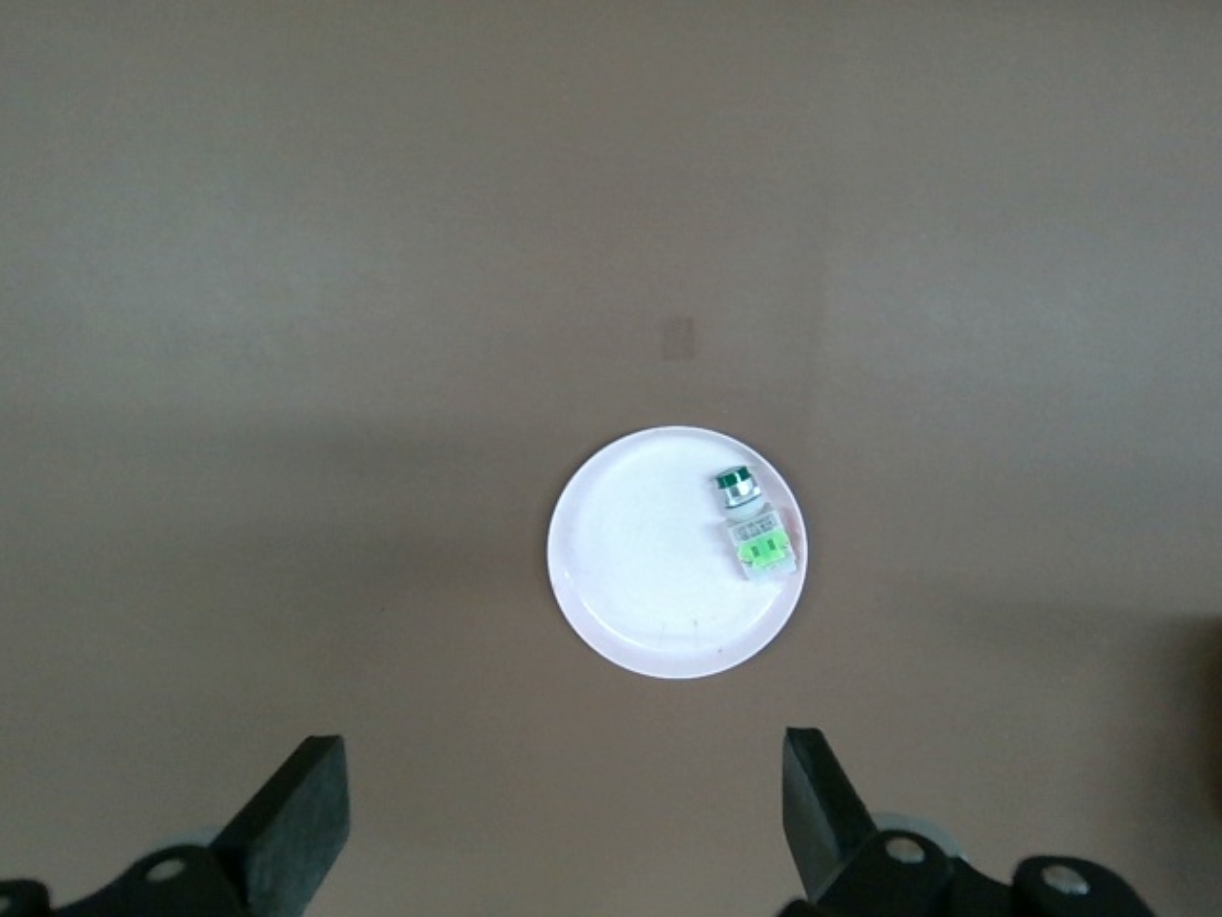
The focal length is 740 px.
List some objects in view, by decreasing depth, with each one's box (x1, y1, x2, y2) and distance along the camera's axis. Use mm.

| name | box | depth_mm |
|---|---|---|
| white plate | [548, 426, 808, 678] | 540 |
| small glass vial | [714, 466, 796, 581] | 510 |

